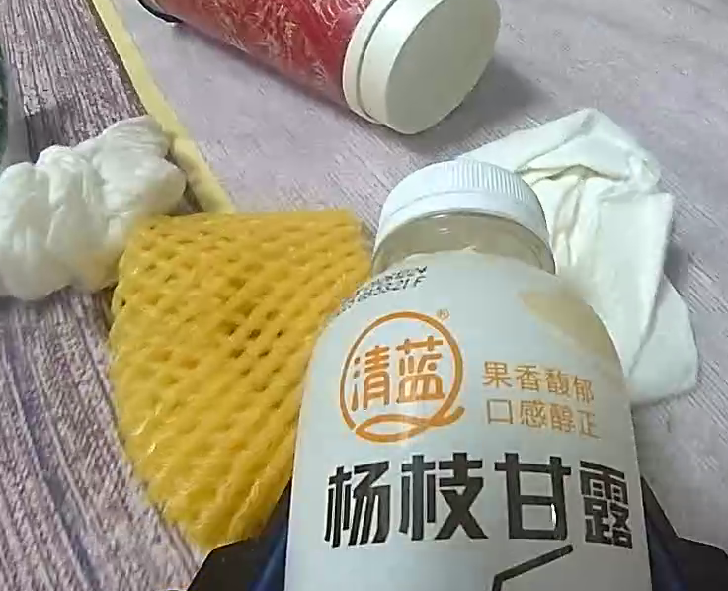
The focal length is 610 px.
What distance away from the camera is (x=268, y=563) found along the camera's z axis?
89 millimetres

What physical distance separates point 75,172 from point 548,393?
16.0 cm

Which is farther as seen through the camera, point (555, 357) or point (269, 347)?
point (269, 347)

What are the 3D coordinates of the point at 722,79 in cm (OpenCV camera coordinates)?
(16.2, -10.5, 23.5)

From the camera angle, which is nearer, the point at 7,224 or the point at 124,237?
the point at 7,224

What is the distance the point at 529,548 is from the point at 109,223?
159mm

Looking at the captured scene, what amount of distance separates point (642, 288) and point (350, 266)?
83 millimetres

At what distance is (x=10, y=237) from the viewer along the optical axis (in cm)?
15.6

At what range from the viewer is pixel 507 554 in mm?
70

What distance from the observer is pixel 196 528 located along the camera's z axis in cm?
12.9

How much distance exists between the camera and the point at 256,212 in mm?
189

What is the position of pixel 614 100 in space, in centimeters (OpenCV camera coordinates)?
(10.1, -8.3, 22.9)

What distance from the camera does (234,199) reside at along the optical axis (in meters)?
0.214

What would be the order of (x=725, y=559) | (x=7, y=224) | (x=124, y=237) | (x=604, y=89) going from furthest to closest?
(x=604, y=89) > (x=124, y=237) > (x=7, y=224) > (x=725, y=559)

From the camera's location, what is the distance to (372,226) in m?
0.200

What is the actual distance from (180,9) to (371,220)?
0.142m

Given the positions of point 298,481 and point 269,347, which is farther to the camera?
point 269,347

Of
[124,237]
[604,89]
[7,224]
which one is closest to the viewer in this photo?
[7,224]

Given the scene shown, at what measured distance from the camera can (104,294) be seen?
19.7 centimetres

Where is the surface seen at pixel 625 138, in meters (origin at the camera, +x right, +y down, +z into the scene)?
(0.083, -0.052, 0.179)

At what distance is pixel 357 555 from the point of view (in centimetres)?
7.6

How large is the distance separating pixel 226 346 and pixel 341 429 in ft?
0.248

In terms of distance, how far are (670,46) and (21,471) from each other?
12.64 inches
